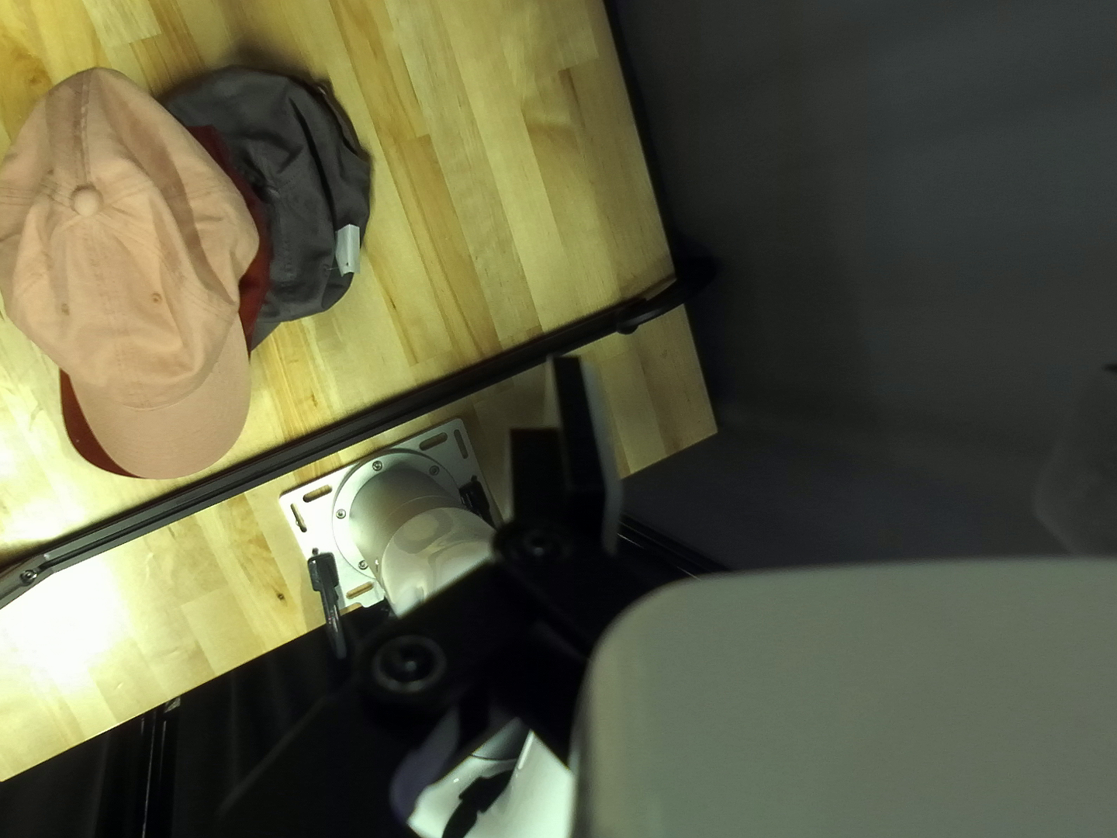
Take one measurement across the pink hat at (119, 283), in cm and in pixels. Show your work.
Physical span ~ 16.6 cm
Edges: (36, 343), (242, 197)
Apparent span = sqrt((242 - 36)**2 + (343 - 197)**2) = 252 px
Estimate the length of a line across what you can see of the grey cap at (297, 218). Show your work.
Physical span ~ 18.7 cm
Edges: (241, 67), (330, 306)
Apparent span = sqrt((330 - 241)**2 + (306 - 67)**2) = 255 px
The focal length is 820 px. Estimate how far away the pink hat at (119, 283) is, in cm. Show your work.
Distance from the camera = focal length * physical span / apparent span = 820 * 16.6 / 252 = 54.0 cm
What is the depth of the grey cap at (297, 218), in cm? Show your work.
Distance from the camera = focal length * physical span / apparent span = 820 * 18.7 / 255 = 60.1 cm
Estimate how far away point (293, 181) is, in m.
0.619
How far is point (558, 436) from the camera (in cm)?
12.1
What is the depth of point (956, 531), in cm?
63.6
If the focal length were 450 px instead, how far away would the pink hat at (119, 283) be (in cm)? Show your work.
Distance from the camera = focal length * physical span / apparent span = 450 * 16.6 / 252 = 29.6 cm
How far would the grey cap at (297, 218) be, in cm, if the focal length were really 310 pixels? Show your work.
Distance from the camera = focal length * physical span / apparent span = 310 * 18.7 / 255 = 22.7 cm
